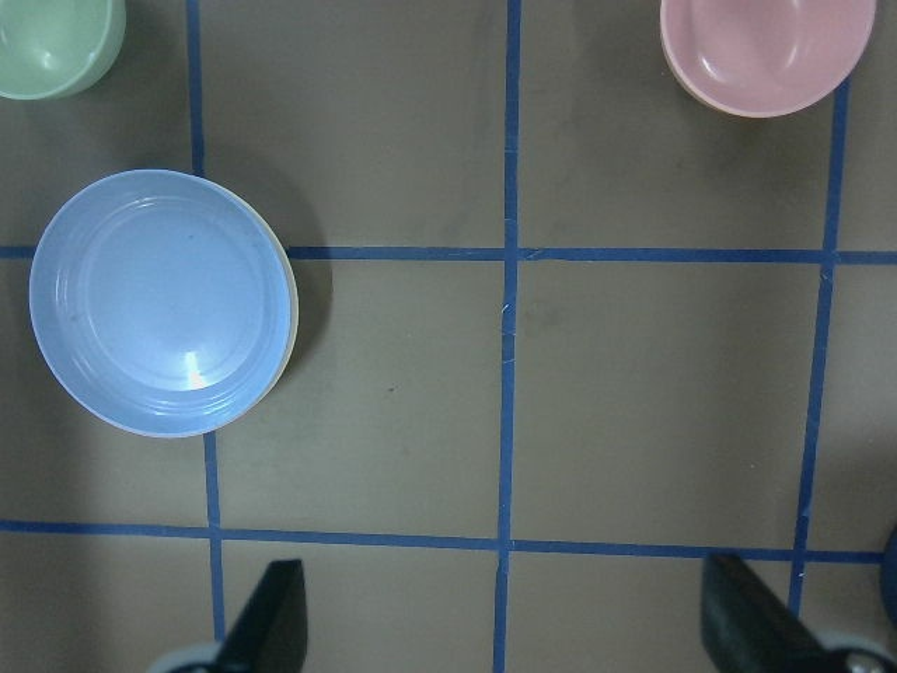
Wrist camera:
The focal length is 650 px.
(1) Is the blue plate at column 163, row 297 beyond where the jaws end up after a 20 cm advance along their pointing direction? Yes or no?
Solution: Yes
(2) Does the end effector need a leftward or rightward shift to align with the pink plate at column 749, row 56?
Solution: Right
(3) how much to nudge the hand left or right for the blue plate at column 163, row 297
[cm]
Solution: 24.5 cm left
(4) Measure how far the pink plate at column 749, row 56 sits above or below the gripper's centerline in the wrist view. [cm]
Solution: 22.3 cm up
(5) Looking down the gripper's axis, how far ahead of the tips is the pink plate at column 749, row 56? [cm]
Solution: 33.4 cm
